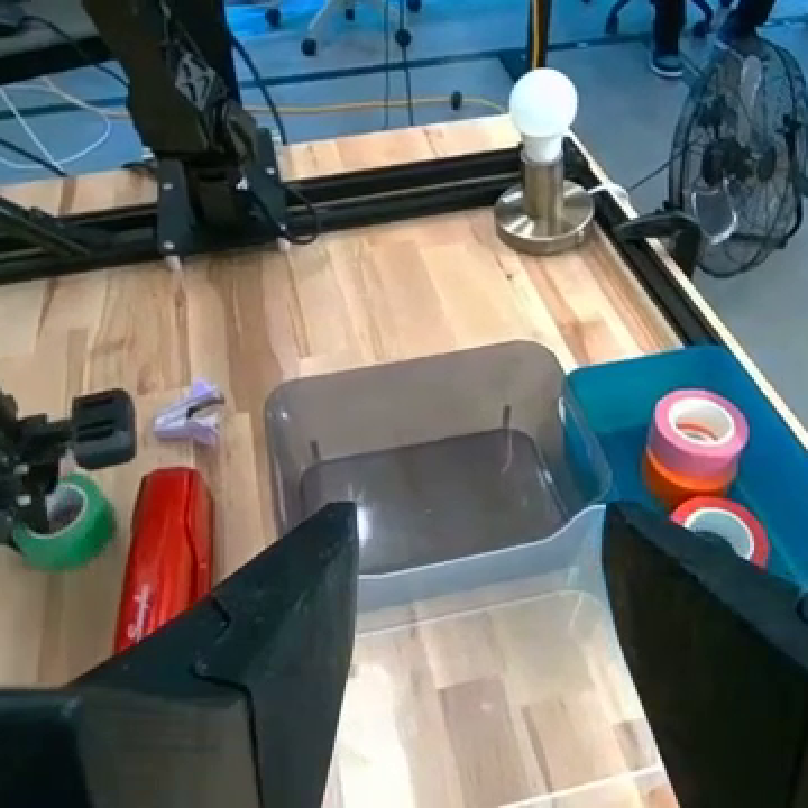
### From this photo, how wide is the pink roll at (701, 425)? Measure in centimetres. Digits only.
5.8

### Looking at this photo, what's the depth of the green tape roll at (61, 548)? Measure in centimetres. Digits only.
47.2

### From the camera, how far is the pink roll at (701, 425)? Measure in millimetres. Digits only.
501

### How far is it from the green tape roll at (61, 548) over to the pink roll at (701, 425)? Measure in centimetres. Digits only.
43.8

